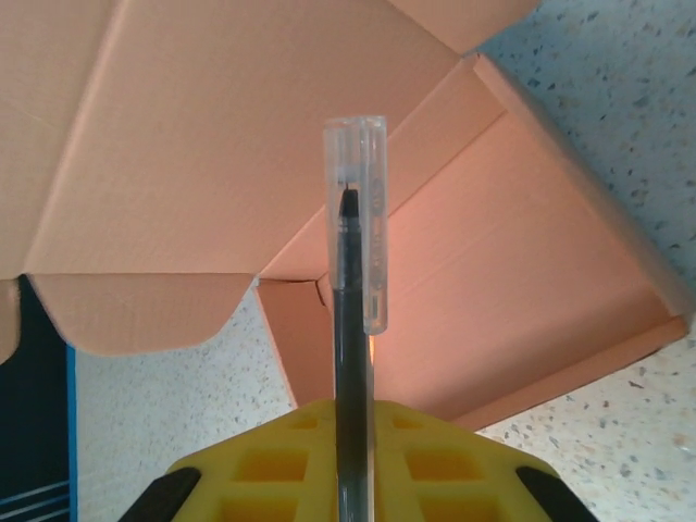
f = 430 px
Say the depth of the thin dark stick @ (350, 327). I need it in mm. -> roughly 77mm
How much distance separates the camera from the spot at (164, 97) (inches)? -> roughly 4in
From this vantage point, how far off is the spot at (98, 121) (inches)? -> roughly 4in
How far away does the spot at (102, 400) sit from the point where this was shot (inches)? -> roughly 19in
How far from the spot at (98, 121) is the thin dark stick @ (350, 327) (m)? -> roughly 0.09m
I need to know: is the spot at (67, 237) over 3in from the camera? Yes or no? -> yes
